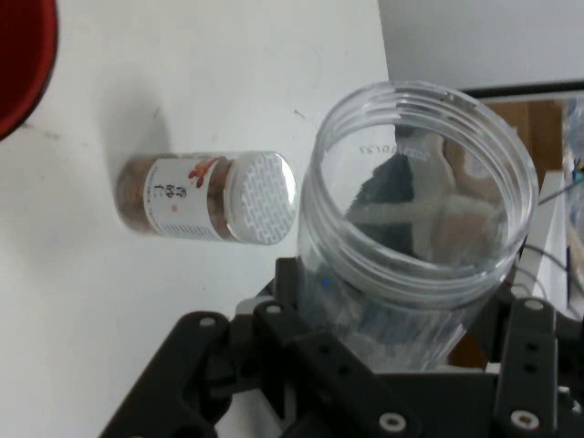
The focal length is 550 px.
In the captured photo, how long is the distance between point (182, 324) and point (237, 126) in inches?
15.94

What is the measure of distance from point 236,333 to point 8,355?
0.268m

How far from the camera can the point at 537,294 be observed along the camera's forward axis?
2.800ft

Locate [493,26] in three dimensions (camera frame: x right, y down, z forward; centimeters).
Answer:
(34.1, -32.7, 94.7)

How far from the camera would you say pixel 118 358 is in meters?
0.420

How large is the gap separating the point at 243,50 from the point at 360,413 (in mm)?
478

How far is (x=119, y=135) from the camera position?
0.411m

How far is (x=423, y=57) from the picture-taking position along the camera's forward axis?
1048 mm

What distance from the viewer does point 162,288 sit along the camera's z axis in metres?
0.454

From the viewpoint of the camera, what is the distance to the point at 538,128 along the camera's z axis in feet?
3.912

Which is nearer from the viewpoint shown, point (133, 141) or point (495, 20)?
point (133, 141)

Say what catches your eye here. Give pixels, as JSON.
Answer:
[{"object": "clear jar", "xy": [410, 247]}]

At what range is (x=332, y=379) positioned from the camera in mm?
105

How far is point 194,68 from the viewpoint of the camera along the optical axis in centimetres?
47.4

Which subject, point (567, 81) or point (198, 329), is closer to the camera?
point (198, 329)

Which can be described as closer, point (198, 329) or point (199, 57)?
point (198, 329)

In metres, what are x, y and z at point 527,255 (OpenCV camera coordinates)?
(0.376, 0.059, 0.891)

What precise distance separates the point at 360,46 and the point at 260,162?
0.428 meters
